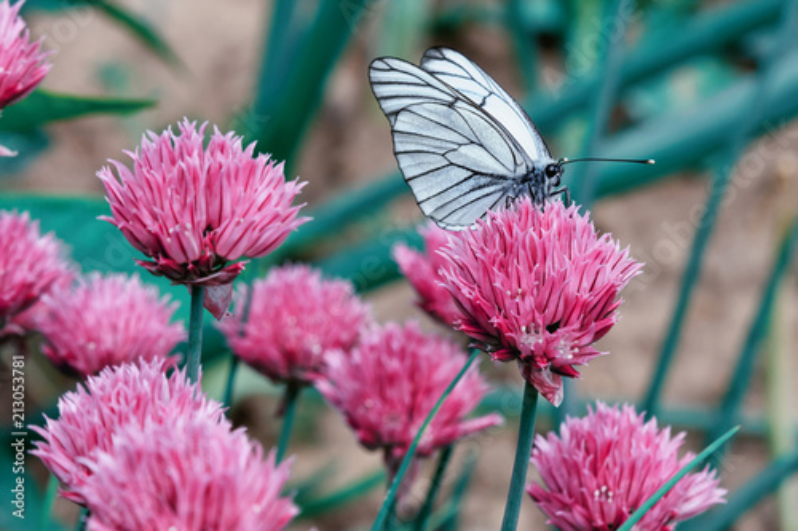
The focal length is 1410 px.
Relative to the camera, the round flower ball at 537,289 sits at a depth of 0.22 meters.
From the lens, the pink chive flower at 200,208 is about 0.21 meters away.
Of the surface at 59,436 and the surface at 513,173, the camera is farther from the surface at 513,173.
The Euclidean distance from the surface at 470,158 to the round flower ball at 537,289 measures 0.09 meters.
Relative to the camera, the surface at 470,158 is deeper than the surface at 265,219 by 0.08 meters.
The direct distance between the surface at 513,173 and the pink chive flower at 200,208 works out to 0.10 meters.
